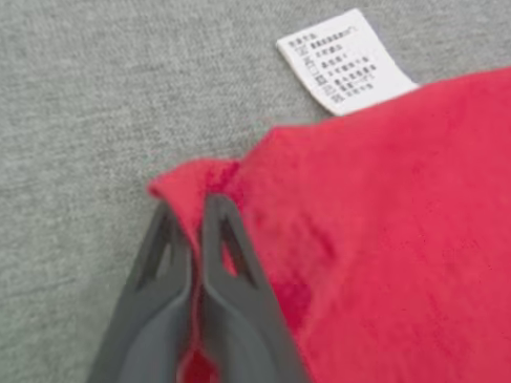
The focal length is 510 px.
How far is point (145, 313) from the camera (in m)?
0.073
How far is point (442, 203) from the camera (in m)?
0.121
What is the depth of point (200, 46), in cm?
12.8
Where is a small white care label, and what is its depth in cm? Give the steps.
Location: (343, 61)
Endpoints: (317, 24), (373, 104)
Span in the image = √((373 - 317)² + (104 - 24)²) = 98 px
True span ≈ 2.6 cm
Distance = focal length × true span / span in the image = 510 × 2.6 / 98 = 13.5 cm
